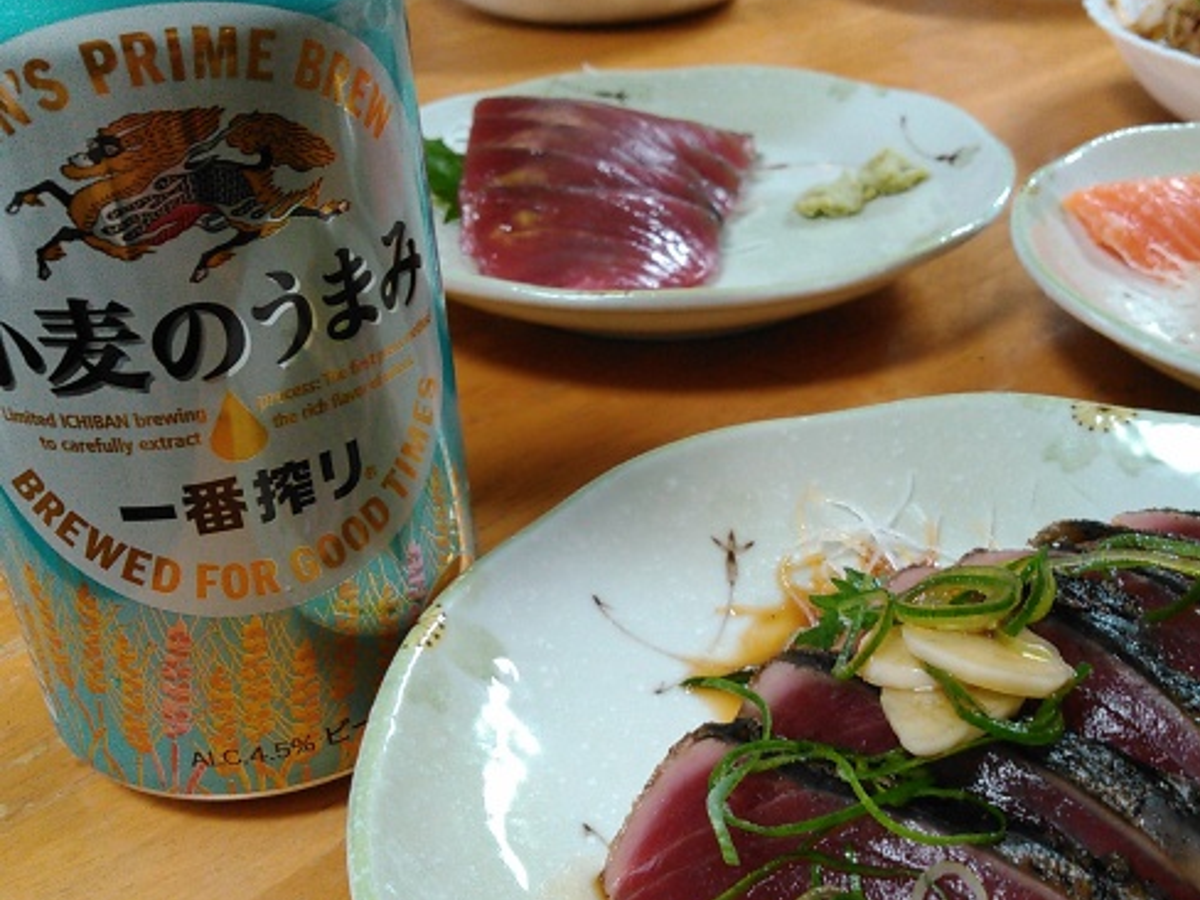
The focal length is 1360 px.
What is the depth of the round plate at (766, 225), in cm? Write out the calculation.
Edges: (434, 211), (1011, 196)
Actual size ≈ 15.4 cm
Size in pixels = √((1011 − 434)² + (211 − 196)²) = 577 px
Distance = focal length × actual size / size in pixels = 1360 × 15.4 / 577 = 36.3 cm
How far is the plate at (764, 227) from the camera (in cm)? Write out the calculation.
Edges: (438, 210), (1007, 206)
Actual size ≈ 15.2 cm
Size in pixels = √((1007 − 438)² + (210 − 206)²) = 569 px
Distance = focal length × actual size / size in pixels = 1360 × 15.2 / 569 = 36.3 cm
